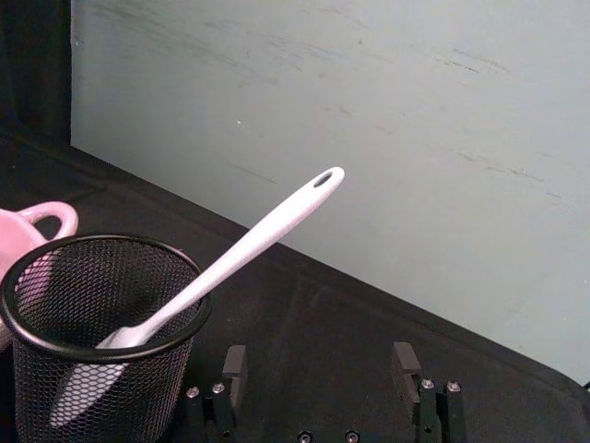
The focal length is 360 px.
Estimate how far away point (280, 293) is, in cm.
37.5
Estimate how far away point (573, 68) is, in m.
0.549
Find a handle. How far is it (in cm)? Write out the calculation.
Location: (312, 194)
Edges: (143, 331), (343, 170)
Span in the image = sqrt((343 - 143)^2 + (331 - 170)^2) = 257 px
True span: about 13.3 cm
Depth = focal length * true span / span in the image = 360 * 13.3 / 257 = 18.6 cm
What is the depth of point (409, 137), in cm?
65.3
